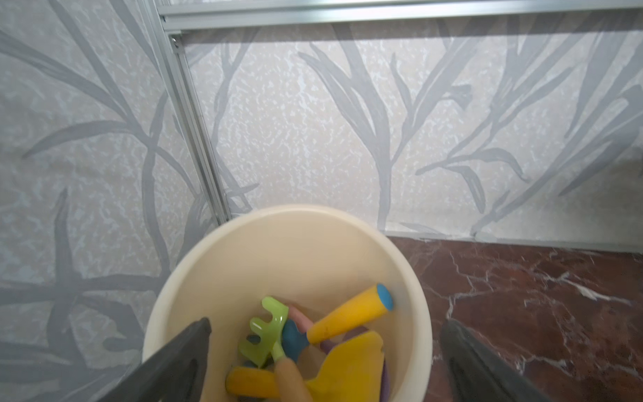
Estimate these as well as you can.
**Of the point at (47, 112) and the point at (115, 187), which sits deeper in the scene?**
point at (115, 187)

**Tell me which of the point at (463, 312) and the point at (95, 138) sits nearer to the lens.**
point at (95, 138)

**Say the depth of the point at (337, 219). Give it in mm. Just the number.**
270

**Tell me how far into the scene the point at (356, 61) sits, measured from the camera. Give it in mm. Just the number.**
395

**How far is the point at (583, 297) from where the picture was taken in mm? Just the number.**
384

